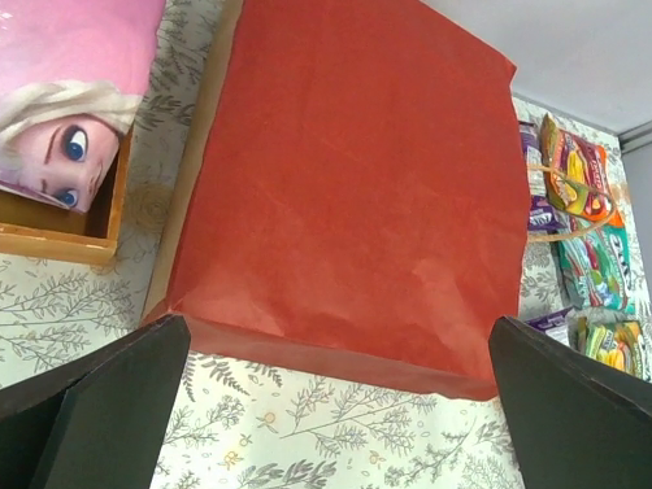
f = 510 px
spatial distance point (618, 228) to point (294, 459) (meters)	0.59
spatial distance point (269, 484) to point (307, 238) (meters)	0.21
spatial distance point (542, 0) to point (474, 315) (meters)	0.38
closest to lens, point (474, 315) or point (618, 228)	point (474, 315)
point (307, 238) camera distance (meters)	0.31
